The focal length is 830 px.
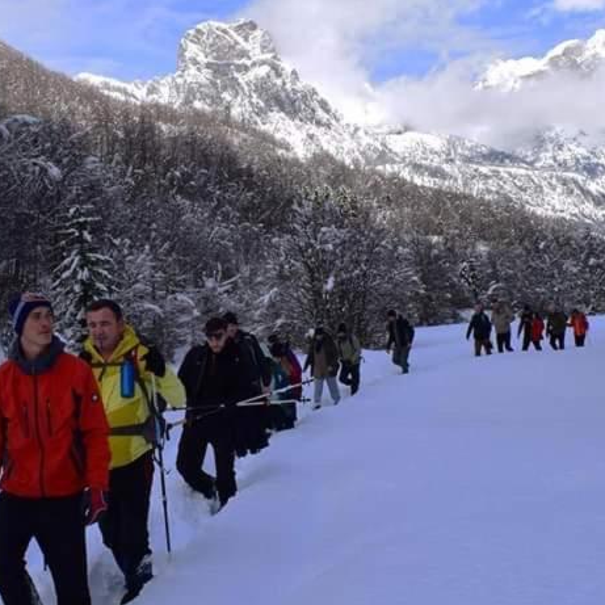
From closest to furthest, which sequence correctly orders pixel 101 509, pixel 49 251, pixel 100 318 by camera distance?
pixel 101 509 → pixel 100 318 → pixel 49 251

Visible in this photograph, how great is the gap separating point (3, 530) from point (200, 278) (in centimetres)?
4882

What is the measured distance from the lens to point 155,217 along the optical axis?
58380mm

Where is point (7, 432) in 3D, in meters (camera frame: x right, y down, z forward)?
(-1.59, 0.70, 4.48)

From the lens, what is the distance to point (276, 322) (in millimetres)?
48419

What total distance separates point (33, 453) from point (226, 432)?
364cm

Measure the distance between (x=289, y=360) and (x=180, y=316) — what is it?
971 inches

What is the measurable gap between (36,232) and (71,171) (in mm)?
5633

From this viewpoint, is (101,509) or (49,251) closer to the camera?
(101,509)

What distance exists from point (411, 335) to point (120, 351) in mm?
18823

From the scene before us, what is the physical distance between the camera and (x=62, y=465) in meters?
4.47

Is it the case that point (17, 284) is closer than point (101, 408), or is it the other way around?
point (101, 408)

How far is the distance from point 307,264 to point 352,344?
28.0 meters

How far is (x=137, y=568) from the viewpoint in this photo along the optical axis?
5.53 m

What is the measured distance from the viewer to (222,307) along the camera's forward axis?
4386 cm

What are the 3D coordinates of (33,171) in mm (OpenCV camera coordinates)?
(-12924, -6298, 39430)

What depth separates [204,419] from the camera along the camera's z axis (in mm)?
7895

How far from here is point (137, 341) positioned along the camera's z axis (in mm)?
5862

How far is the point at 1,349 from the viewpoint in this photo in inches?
1250

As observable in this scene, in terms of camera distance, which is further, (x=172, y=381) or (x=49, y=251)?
(x=49, y=251)

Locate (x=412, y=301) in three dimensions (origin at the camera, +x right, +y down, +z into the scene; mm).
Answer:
(9555, -135, 72351)

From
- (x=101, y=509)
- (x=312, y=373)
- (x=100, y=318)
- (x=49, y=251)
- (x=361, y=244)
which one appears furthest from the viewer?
(x=361, y=244)

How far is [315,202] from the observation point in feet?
165
